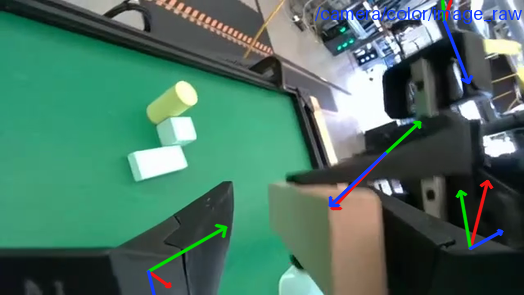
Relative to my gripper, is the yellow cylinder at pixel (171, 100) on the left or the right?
left
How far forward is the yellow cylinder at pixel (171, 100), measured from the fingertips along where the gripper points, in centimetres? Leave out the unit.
19
